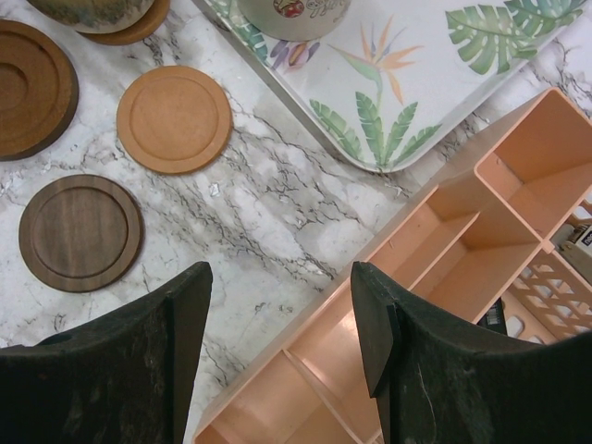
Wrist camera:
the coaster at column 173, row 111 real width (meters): 0.089
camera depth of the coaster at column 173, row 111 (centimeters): 28.9
